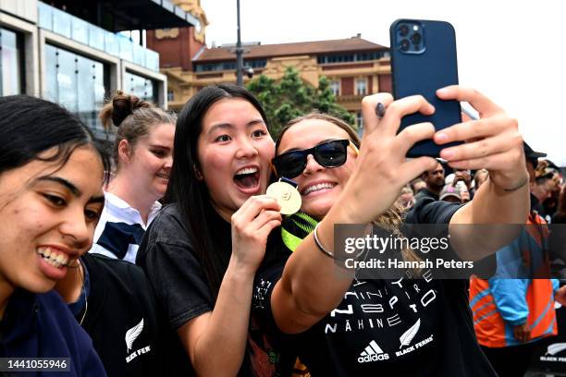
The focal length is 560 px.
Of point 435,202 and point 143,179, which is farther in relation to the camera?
point 143,179

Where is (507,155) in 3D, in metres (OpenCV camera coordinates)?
(0.53, -0.08, 1.33)

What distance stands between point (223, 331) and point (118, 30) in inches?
1264

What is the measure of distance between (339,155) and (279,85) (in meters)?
35.2

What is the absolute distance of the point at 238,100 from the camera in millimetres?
2387

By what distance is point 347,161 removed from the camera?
216 centimetres

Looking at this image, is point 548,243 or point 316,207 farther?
point 548,243

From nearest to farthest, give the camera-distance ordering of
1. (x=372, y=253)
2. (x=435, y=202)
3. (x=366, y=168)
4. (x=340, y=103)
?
1. (x=366, y=168)
2. (x=372, y=253)
3. (x=435, y=202)
4. (x=340, y=103)

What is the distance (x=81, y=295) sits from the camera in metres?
1.85

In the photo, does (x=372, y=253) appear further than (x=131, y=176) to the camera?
No

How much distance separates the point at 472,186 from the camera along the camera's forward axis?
8289 mm

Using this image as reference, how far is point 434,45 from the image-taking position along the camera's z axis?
4.50ft

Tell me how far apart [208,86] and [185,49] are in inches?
2381

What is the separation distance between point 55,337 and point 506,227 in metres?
1.38

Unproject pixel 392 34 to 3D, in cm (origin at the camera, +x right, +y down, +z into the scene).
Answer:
(27, -37, 137)

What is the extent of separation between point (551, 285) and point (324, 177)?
127 inches

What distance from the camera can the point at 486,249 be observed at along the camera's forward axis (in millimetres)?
1919

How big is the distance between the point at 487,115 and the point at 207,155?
4.15ft

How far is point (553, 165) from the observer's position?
301 inches

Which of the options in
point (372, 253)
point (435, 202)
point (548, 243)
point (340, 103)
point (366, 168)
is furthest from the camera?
point (340, 103)

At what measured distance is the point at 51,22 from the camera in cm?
2122

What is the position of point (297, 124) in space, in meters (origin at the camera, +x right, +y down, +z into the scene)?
(0.06, -0.27, 2.34)

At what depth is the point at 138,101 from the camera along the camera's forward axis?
3.97 m
